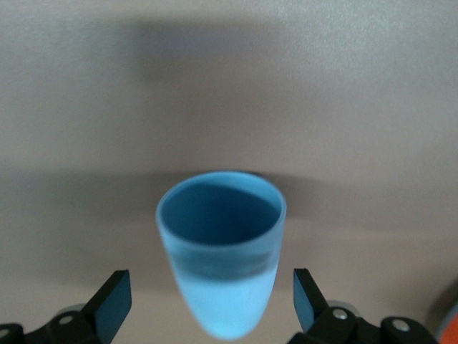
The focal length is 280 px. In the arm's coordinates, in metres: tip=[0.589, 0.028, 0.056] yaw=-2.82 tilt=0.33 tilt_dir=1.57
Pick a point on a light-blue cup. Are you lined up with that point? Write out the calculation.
Light-blue cup: pixel (220, 220)
Spot straight below the gripper: (212, 274)
Error right in the image ≈ -0.002 m
Error up in the image ≈ 0.001 m
Image right, in the arm's axes = (cos(yaw), sin(yaw)) = (cos(-2.82), sin(-2.82)) = (-0.949, -0.316)
Image up, in the arm's axes = (-sin(yaw), cos(yaw)) = (0.316, -0.949)
Move = error right · image right + error up · image up = -0.002 · (-0.949, -0.316) + 0.001 · (0.316, -0.949) = (0.002, 0.000) m
Target = tip + move = (0.589, 0.028) + (0.002, 0.000) = (0.591, 0.028) m
Length of the move = √(0.002² + 0.000²) = 0.002 m
Lined up (within 0.02 m)? 0.002 < 0.02, so yes
